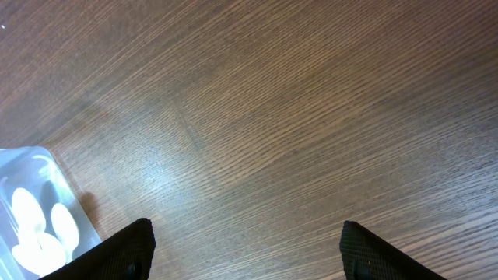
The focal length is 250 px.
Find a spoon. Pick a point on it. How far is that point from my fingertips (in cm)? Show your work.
Where the fingertips would meet: pixel (246, 231), depth ~ 9.5 cm
Spoon: pixel (66, 230), depth ~ 27.8 cm
Ahead = object depth - fingertip depth = 27.8 - 9.5 = 18.3 cm
Right of the fingertips ~ -20.0 cm
Down from the fingertips ~ 6.7 cm
Total distance = sqrt(ahead**2 + right**2 + down**2) = sqrt(18.3**2 + (-20.0)**2 + 6.7**2) = 27.9 cm
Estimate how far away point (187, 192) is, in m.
0.258
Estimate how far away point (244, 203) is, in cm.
24.5
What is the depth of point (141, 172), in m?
0.267
